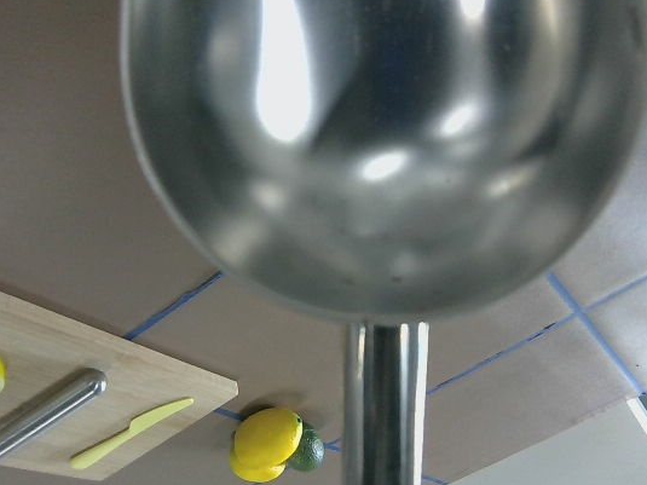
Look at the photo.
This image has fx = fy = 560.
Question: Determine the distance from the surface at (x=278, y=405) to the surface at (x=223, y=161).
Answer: Roughly 60.3 cm in a straight line.

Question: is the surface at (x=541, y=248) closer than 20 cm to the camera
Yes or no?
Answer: Yes.

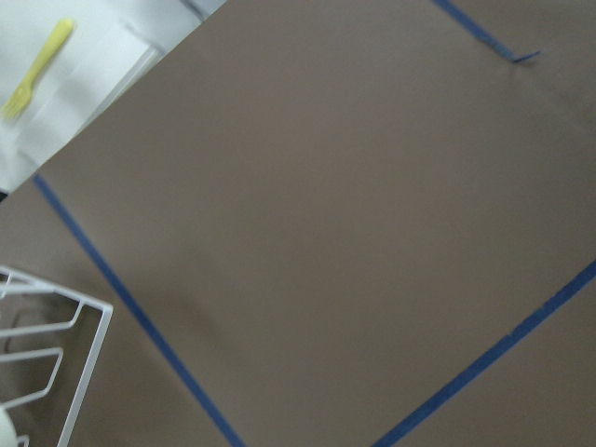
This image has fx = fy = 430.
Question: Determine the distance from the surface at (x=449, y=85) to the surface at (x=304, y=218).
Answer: Roughly 16.8 cm in a straight line.

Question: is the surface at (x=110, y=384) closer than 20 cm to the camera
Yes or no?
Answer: No.

